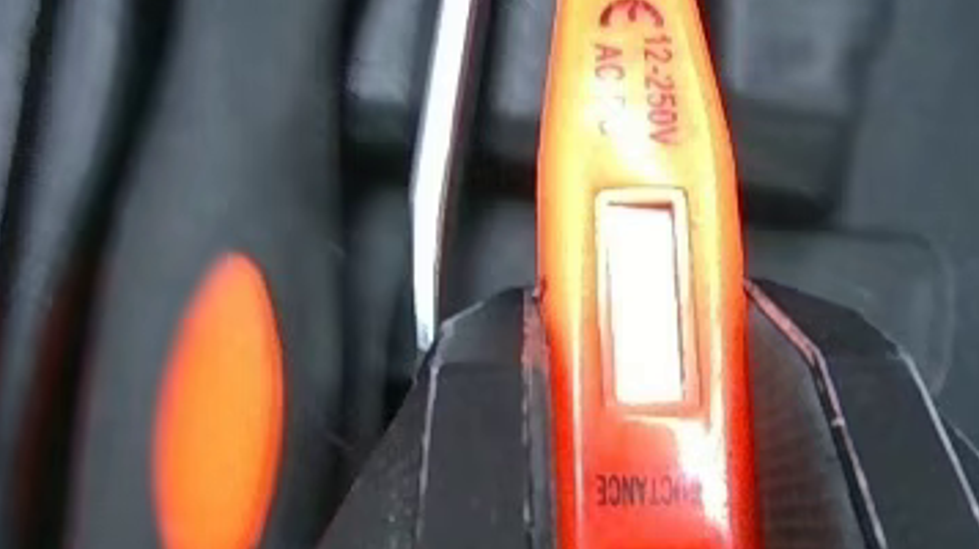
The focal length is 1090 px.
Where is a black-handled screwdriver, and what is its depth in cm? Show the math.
Location: (204, 473)
Opposite edges: (133, 161), (337, 182)
Span in pixels = √((337 - 133)² + (182 - 161)²) = 205 px
Actual span ≈ 1.9 cm
Depth = focal length · actual span / span in pixels = 1090 · 1.9 / 205 = 10.1 cm
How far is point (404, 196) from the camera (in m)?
0.113
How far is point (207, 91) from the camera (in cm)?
10.1
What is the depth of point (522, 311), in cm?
8.7
